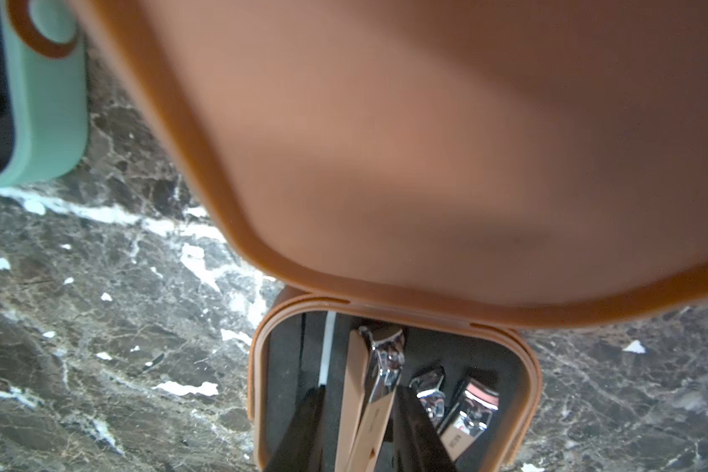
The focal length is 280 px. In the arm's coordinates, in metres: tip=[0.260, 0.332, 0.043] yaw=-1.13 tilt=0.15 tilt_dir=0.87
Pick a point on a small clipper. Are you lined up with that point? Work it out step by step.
Small clipper: at (475, 407)
Spot straight below the gripper: (361, 382)
Gap right in the picture ≈ 0.044 m
Gap up in the picture ≈ -0.011 m
Picture right, in the arm's axes = (cos(yaw), sin(yaw)) = (cos(-1.13), sin(-1.13)) = (0.427, -0.904)
Picture up, in the arm's axes = (-sin(yaw), cos(yaw)) = (0.904, 0.427)
Move = gap right * picture right + gap up * picture up = 0.044 * (0.427, -0.904) + (-0.011) * (0.904, 0.427) = (0.009, -0.044) m
New position = tip + move = (0.260, 0.332) + (0.009, -0.044) = (0.269, 0.288) m
Distance to move = sqrt(0.009^2 + (-0.044)^2) = 0.045 m
Lined up (within 0.02 m)? 0.045 >= 0.02, so no
